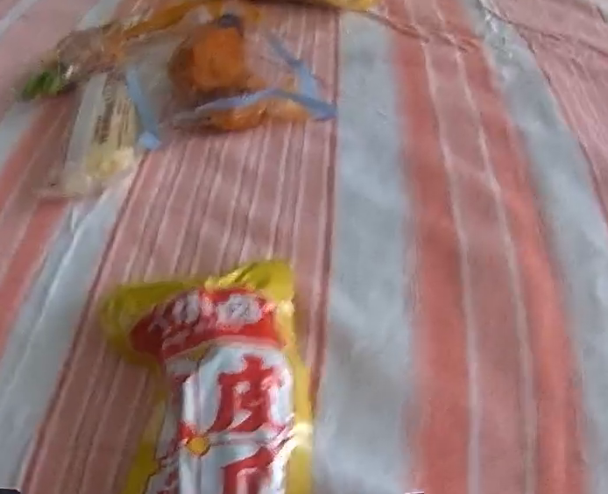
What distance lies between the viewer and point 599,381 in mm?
145

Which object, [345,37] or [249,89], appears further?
[345,37]

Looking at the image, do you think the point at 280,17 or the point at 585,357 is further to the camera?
the point at 280,17

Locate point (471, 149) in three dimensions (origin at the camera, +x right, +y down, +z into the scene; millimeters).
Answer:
(70, -42, 216)

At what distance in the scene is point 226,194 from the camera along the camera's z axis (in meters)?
0.207

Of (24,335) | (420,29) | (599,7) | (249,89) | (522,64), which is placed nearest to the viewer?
(24,335)

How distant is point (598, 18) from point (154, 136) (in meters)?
0.307

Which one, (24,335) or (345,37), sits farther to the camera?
(345,37)

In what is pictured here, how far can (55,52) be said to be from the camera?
27.3 centimetres

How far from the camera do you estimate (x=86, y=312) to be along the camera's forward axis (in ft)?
0.573

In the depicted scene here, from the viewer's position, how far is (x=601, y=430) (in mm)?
135

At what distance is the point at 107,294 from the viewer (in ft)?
0.586

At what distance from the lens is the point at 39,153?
24.5 cm

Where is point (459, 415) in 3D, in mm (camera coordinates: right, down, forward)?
(45, 45, 142)

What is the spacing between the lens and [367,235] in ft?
0.616

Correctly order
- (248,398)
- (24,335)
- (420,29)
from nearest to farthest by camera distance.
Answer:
(248,398), (24,335), (420,29)

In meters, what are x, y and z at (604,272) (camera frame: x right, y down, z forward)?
(0.108, 0.004, 0.172)

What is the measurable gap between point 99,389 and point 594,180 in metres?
0.205

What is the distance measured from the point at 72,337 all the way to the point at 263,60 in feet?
0.538

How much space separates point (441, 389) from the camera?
147 millimetres

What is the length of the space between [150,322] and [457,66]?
0.669 feet

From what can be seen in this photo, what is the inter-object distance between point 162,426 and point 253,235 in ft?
0.267

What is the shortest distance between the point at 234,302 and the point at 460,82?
0.173 metres
